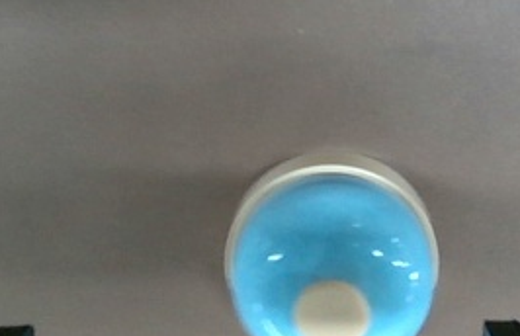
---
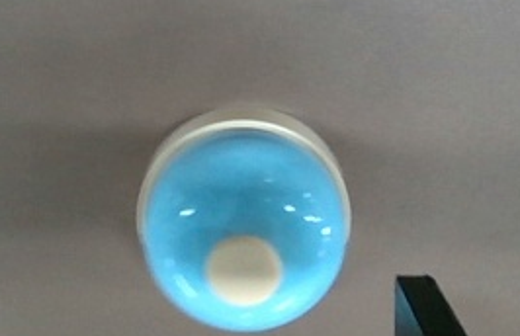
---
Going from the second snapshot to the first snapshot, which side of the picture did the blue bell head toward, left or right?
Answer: Right.
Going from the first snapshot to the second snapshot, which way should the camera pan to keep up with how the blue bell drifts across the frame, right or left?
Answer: Left.
